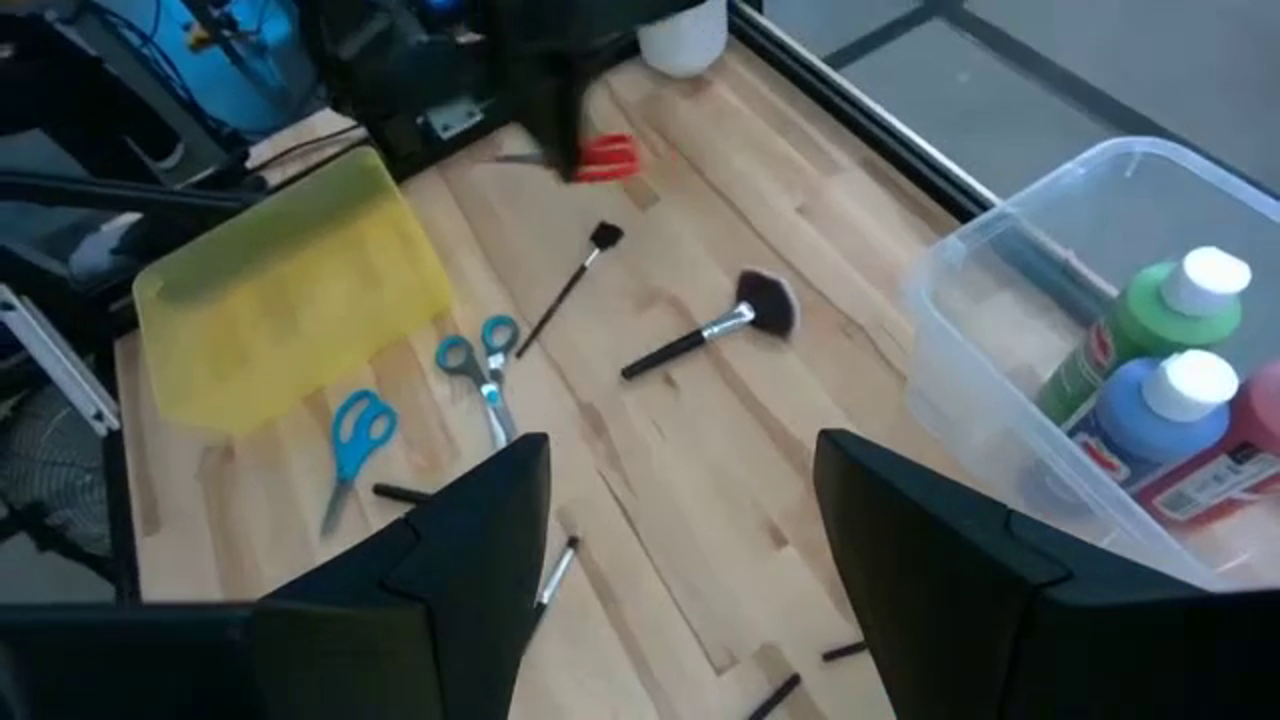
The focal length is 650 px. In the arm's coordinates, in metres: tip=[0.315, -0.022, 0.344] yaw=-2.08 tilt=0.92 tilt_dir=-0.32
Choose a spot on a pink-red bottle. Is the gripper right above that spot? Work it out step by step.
Pink-red bottle: pixel (1229, 477)
Going straight down, the gripper lands at: (787, 668)
Offset right in the picture ≈ 0.237 m
Offset up in the picture ≈ 0.078 m
Picture right, in the arm's axes = (cos(yaw), sin(yaw)) = (cos(-2.08), sin(-2.08)) = (-0.487, -0.873)
Picture up, in the arm's axes = (-sin(yaw), cos(yaw)) = (0.873, -0.487)
Move = offset right × picture right + offset up × picture up = 0.237 × (-0.487, -0.873) + 0.078 × (0.873, -0.487) = (-0.047, -0.245) m
New position = tip + move = (0.315, -0.022) + (-0.047, -0.245) = (0.268, -0.267) m
Distance to move = √((-0.047)² + (-0.245)²) = 0.249 m
Lined up (within 0.02 m)? 0.249 ≥ 0.02, so no
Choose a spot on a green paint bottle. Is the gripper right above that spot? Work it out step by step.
Green paint bottle: pixel (1175, 311)
Going straight down, the gripper lands at: (787, 668)
Offset right in the picture ≈ 0.214 m
Offset up in the picture ≈ 0.146 m
Picture right, in the arm's axes = (cos(yaw), sin(yaw)) = (cos(-2.08), sin(-2.08)) = (-0.487, -0.873)
Picture up, in the arm's axes = (-sin(yaw), cos(yaw)) = (0.873, -0.487)
Move = offset right × picture right + offset up × picture up = 0.214 × (-0.487, -0.873) + 0.146 × (0.873, -0.487) = (0.023, -0.258) m
New position = tip + move = (0.315, -0.022) + (0.023, -0.258) = (0.338, -0.280) m
Distance to move = √(0.023² + (-0.258)²) = 0.259 m
Lined up (within 0.02 m)? 0.259 ≥ 0.02, so no
